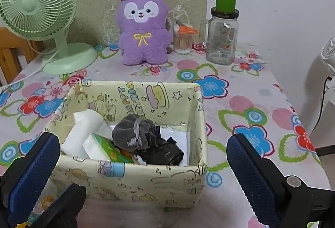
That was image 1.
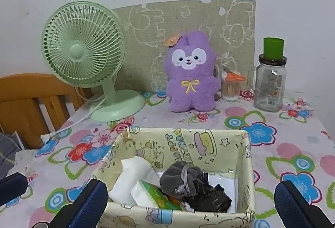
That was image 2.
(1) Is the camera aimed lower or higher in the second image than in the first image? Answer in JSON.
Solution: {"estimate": "higher"}
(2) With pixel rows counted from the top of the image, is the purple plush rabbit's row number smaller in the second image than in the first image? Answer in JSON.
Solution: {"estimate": "no"}
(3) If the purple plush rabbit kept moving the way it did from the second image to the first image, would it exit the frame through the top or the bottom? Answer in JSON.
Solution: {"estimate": "the top"}
